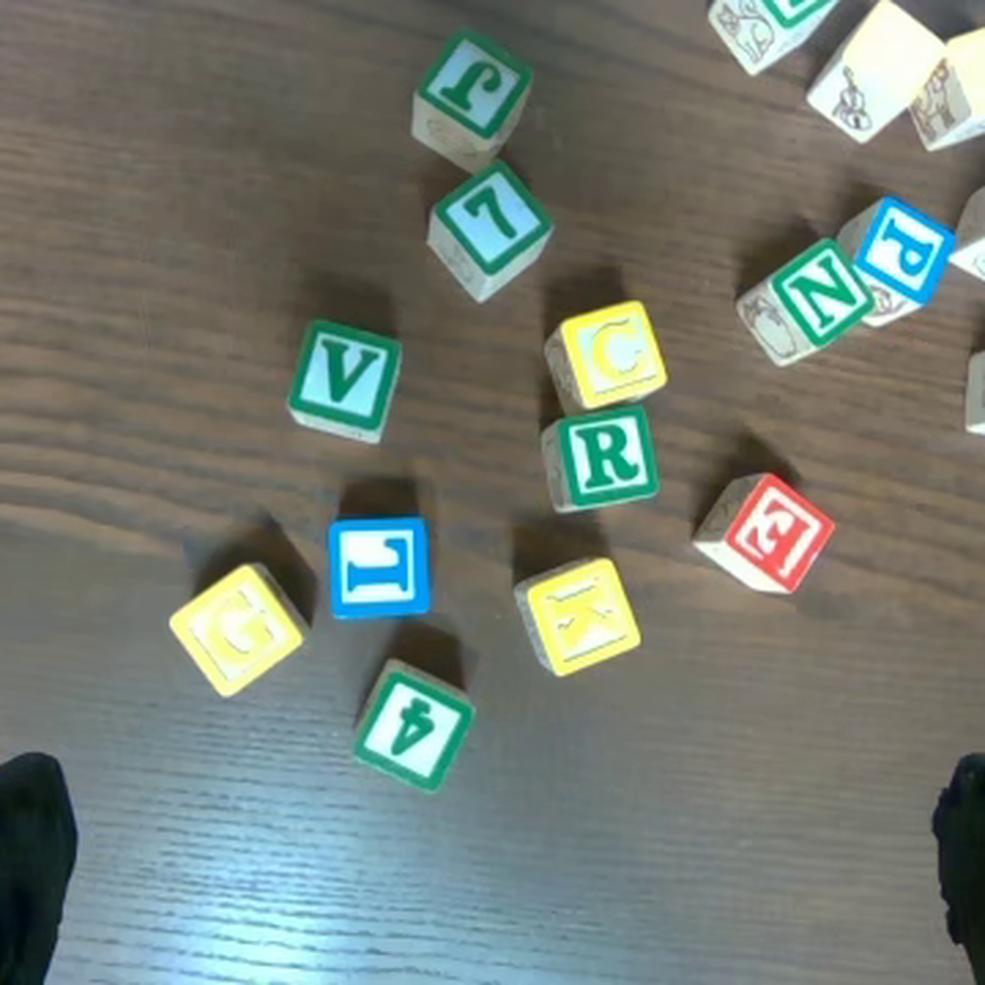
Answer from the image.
Need the left-right offset of the cube located at [236, 627] wrt the fingertips. [cm] Roughly is fine.
left 8
Along the gripper's forward direction, how far do the fingertips have left to the cube located at [236, 627]? [cm] Roughly is fine.
15
